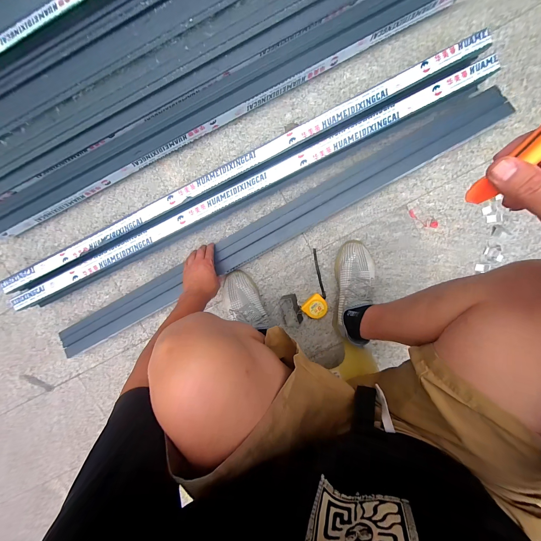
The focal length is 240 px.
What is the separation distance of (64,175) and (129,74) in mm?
328

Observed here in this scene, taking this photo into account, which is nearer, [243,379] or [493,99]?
[243,379]

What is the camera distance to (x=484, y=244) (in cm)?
71.0

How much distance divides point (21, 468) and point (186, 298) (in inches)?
43.96

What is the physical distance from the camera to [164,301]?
0.766 m

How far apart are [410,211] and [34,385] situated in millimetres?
1375

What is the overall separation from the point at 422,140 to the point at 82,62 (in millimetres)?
930

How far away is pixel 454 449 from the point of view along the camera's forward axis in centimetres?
32.9

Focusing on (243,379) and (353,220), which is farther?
(353,220)

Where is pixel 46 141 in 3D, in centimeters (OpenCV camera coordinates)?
(-60.9, -35.2, 66.1)

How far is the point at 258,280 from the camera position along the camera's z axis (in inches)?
29.66

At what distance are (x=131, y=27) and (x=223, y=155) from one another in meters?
0.379

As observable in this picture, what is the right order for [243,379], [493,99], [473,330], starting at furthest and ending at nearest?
[493,99]
[473,330]
[243,379]

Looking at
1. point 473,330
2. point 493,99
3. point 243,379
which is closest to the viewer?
point 243,379

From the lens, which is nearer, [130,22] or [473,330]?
[473,330]

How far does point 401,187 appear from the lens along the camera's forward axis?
704mm

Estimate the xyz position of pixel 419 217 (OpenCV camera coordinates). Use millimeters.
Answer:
(431, -155, 707)

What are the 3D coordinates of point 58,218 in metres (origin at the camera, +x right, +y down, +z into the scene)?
(-0.648, -0.160, 0.745)

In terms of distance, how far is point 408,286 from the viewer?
0.735m

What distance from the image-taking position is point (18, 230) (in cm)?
73.2

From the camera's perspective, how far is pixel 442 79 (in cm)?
58.8

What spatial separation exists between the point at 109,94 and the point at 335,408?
0.921 m

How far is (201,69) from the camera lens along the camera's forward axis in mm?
645
